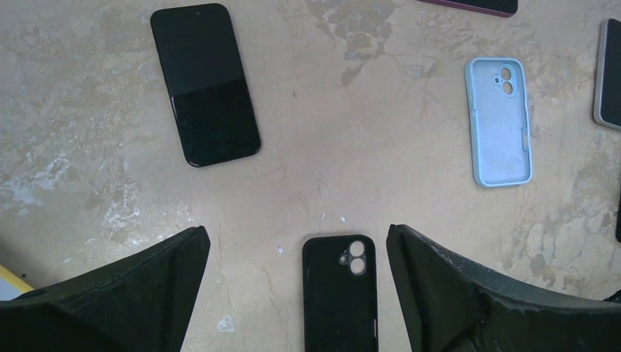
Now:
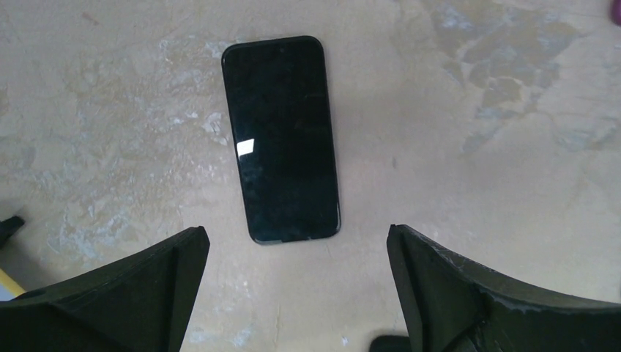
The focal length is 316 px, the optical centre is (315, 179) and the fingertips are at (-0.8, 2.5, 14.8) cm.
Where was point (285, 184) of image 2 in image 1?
[212, 114]
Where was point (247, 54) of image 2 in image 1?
[171, 17]
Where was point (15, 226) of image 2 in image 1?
out of view
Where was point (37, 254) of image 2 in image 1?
out of view
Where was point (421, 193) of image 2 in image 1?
[318, 116]
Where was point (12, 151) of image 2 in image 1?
out of view
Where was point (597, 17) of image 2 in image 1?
out of view
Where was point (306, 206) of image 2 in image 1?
[231, 130]
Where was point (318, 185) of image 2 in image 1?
[239, 113]
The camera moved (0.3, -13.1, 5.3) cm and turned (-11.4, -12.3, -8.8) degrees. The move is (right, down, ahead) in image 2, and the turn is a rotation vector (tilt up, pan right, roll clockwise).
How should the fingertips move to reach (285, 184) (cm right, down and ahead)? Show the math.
Match in image 1: (212, 114)
Lens distortion: small
Without the rotation = (212, 114) rotated by (11.4, 12.3, 8.8) degrees = (295, 39)
Shift in y = 39 - 184 = -145 px
Pixels from centre = 39 - 179 = -140 px
Depth = (focal length * move down - pixels from centre * move ahead) / shift = (316 * (-13.1) - (-140) * 5.3) / (-145) = (-4139.6 - (-742)) / (-145) = -3397.6 / (-145) = 23.4 cm
Right of the camera = (x - centre x) * depth / focal length = (285 - 315) * 23.4 / 316 = -2.2 cm
Down from the camera = (y - centre y) * depth / focal length = (184 - 179) * 23.4 / 316 = 0.4 cm
From the fingertips = (right, down, depth) - fingertips = (-2.2, 0.4, 23.4) - (-0.8, 2.5, 14.8) = (-1.4, -2.1, 8.6) cm
Between the fingers? no
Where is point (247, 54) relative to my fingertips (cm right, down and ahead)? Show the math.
Match in image 1: (171, 17)
Lens distortion: small
Without the rotation = (171, 17) rotated by (11.4, 12.3, 8.8) degrees = (265, -75)
Shift in y = -75 - 54 = -129 px
Pixels from centre = -75 - 179 = -254 px
Depth = (focal length * move down - pixels from centre * move ahead) / shift = (316 * (-13.1) - (-254) * 5.3) / (-129) = (-4139.6 - (-1346.2)) / (-129) = -2793.4 / (-129) = 21.7 cm
Right of the camera = (x - centre x) * depth / focal length = (247 - 315) * 21.7 / 316 = -4.7 cm
Down from the camera = (y - centre y) * depth / focal length = (54 - 179) * 21.7 / 316 = -8.6 cm
From the fingertips = (right, down, depth) - fingertips = (-4.7, -8.6, 21.7) - (-0.8, 2.5, 14.8) = (-3.9, -11.1, 6.9) cm
Between the fingers? no
